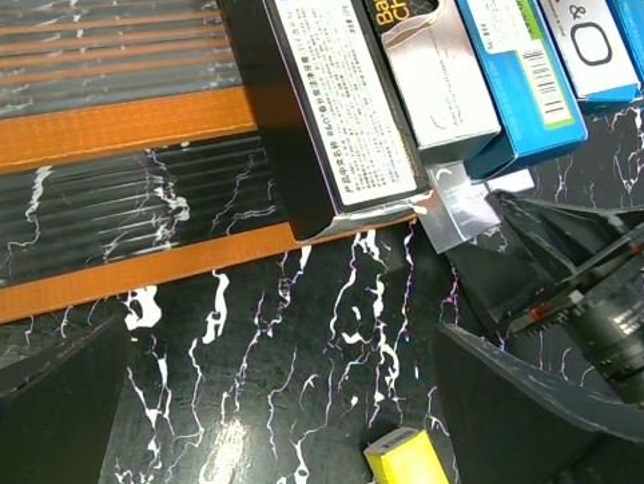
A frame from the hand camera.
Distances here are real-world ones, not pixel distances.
- measured distance the spot at pixel x=424, y=419 to the spot at pixel x=412, y=326: 7 cm
- the spot at pixel x=632, y=175/the spot at pixel x=424, y=419 closer to camera: the spot at pixel x=424, y=419
- lens-to-spot at pixel x=75, y=202 distance: 36 cm
- far object the spot at pixel x=30, y=409 vs the spot at pixel x=72, y=38: the spot at pixel x=72, y=38
- depth at the spot at pixel x=412, y=326: 43 cm
- the spot at pixel x=194, y=80 distance from viewpoint: 41 cm
